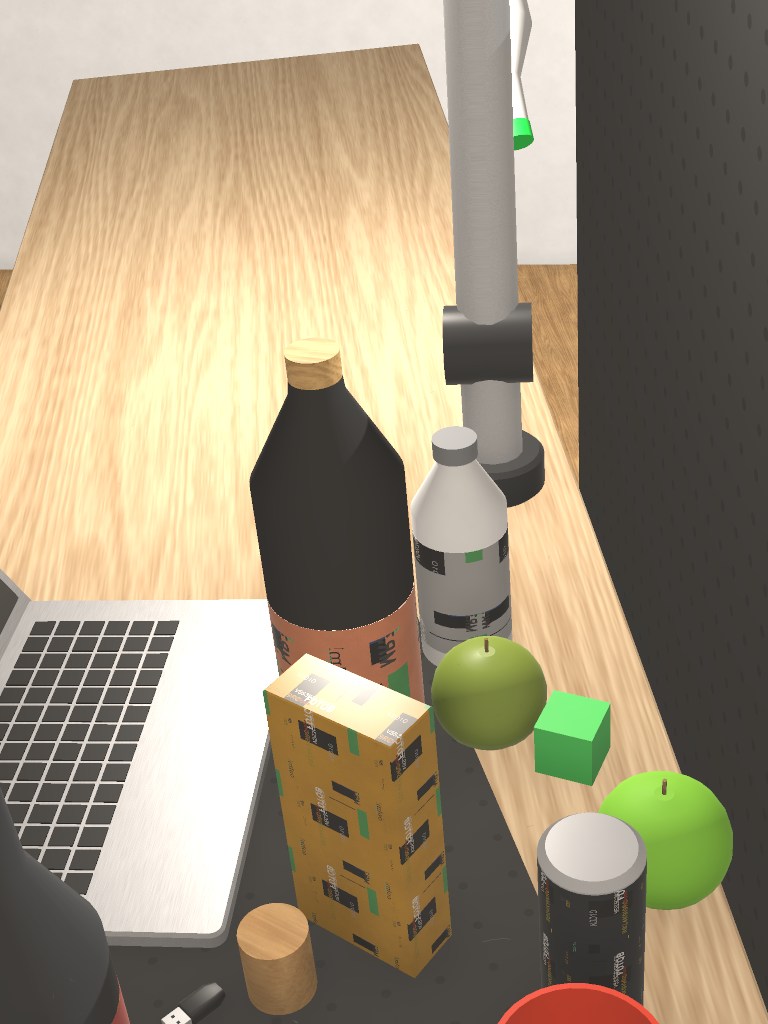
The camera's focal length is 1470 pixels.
Please compute the straight-line distance between the can at [592, 903] and the block at [572, 737]. Roughly is fine. Spell it out.
Twenty-three centimetres
Compared to the bottle at [335, 530], how much farther from the lens is the block at [572, 737]? Roughly is fine. Spell it out.
Twelve centimetres
I need the actual distance from the box at [361, 810] to the bottle at [335, 530], not the on-screen one. Roughly is fine. Spell it out.
Fifteen centimetres
What's the 3D distance pixel [79, 65] to pixel [493, 995]? Roughly is fine. Spell it out.
Three hundred twenty-nine centimetres
Quick sanity check: the box at [361, 810] more than 40 centimetres out from the camera? (yes/no)
Yes
How much distance separates the camera from the can at [592, 903]? Roughly is fine. Spell it out.
Seventy centimetres
Estimate the distance from the camera to pixel [518, 446]. Roughly is fine. Spell it out.
One hundred twenty centimetres
Pixel [79, 65] is less than 470 centimetres from camera, true? (yes/no)
Yes
